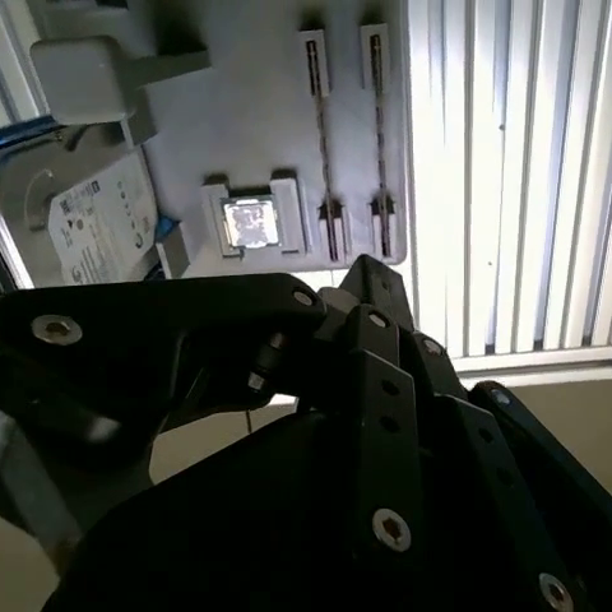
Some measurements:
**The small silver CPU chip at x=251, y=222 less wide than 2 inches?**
yes

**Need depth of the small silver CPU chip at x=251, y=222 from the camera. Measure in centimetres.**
roughly 34.5 centimetres

